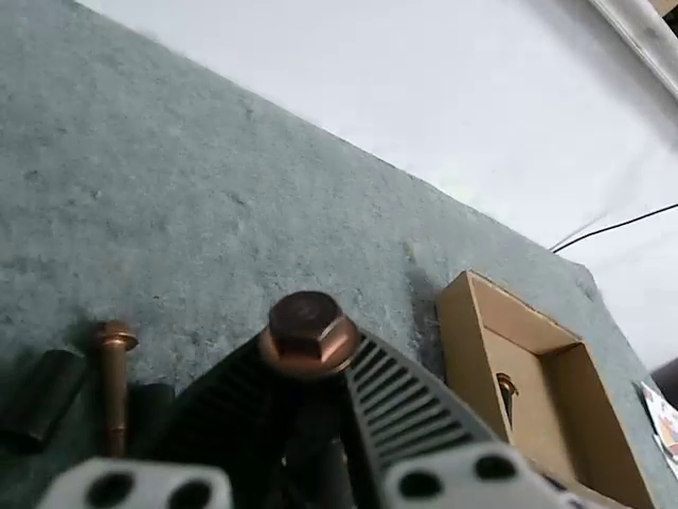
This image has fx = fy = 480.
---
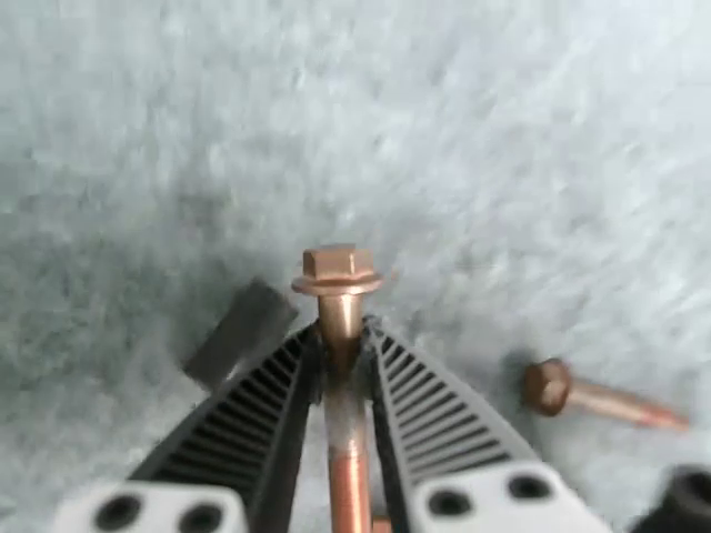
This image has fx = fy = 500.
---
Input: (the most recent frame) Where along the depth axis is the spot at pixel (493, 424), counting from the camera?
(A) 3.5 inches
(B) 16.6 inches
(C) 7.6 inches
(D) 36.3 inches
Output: (A) 3.5 inches
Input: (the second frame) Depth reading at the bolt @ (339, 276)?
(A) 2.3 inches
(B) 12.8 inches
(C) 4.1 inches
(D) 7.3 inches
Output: (C) 4.1 inches
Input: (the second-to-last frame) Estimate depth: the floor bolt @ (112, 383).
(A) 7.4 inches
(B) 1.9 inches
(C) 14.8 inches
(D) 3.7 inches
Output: (A) 7.4 inches
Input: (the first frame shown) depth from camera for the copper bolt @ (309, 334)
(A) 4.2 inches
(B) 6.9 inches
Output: (A) 4.2 inches
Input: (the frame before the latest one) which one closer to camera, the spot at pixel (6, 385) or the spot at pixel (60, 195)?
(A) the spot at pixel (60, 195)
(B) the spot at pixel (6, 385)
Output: (B) the spot at pixel (6, 385)
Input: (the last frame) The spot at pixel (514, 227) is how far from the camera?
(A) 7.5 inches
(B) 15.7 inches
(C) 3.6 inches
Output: (A) 7.5 inches
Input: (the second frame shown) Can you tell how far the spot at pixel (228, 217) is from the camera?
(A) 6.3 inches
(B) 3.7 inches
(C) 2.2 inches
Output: (A) 6.3 inches
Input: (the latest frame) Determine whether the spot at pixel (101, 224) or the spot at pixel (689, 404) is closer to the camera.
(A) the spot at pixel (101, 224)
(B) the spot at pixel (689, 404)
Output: (A) the spot at pixel (101, 224)
